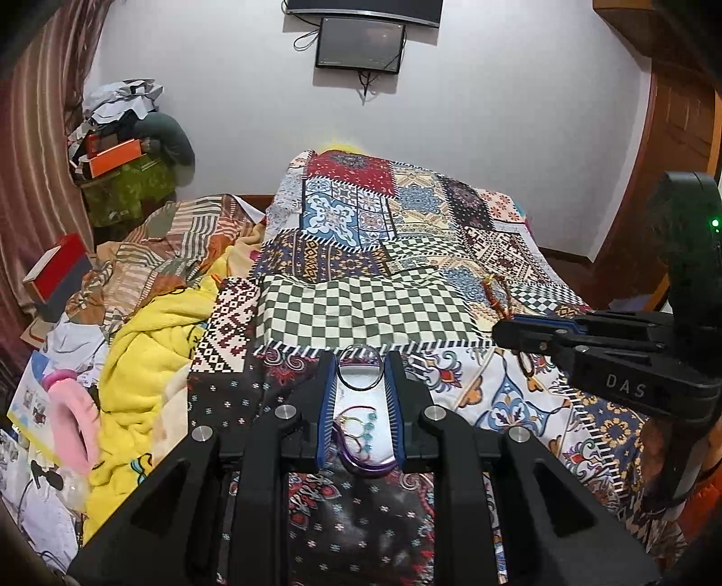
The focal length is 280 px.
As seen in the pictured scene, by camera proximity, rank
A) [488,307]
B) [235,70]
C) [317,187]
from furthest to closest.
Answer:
[235,70]
[317,187]
[488,307]

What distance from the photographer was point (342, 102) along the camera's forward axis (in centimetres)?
116.1

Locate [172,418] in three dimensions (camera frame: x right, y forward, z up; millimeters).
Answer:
(-200, 219, -135)

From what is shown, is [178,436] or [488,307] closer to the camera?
[178,436]

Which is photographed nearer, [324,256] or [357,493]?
[357,493]

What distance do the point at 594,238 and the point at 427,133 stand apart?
67.36 inches

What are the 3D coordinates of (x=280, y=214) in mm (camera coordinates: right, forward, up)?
(-181, 579, 168)

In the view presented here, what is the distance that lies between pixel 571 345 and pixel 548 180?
6.175 ft

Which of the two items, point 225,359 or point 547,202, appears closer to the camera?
point 225,359

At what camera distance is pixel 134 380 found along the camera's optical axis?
25.6 cm

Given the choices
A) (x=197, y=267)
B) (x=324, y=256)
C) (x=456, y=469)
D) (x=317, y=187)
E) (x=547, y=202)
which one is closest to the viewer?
(x=456, y=469)

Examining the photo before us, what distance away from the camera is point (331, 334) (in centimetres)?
29.7

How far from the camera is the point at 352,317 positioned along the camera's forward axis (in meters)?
0.313

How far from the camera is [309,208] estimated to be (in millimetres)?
552

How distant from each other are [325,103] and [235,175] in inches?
25.48

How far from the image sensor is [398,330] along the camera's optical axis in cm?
30.1

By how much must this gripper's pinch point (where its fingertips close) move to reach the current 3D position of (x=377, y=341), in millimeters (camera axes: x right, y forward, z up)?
(17, 162, -19)

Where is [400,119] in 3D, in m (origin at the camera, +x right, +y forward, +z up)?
(0.196, 1.229, 0.886)

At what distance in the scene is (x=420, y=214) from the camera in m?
0.660

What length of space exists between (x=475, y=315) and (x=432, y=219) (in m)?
0.388

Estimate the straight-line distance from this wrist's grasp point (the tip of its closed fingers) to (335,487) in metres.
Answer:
0.132

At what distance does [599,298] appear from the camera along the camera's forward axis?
4.935 feet

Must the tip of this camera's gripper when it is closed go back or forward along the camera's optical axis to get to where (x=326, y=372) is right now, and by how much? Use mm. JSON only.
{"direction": "back", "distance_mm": 28}

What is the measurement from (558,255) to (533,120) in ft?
3.699

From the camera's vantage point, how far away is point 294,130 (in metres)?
1.242

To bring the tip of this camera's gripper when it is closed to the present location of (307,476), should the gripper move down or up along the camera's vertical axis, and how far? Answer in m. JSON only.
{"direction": "down", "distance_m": 0.115}

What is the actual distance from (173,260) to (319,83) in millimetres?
1084
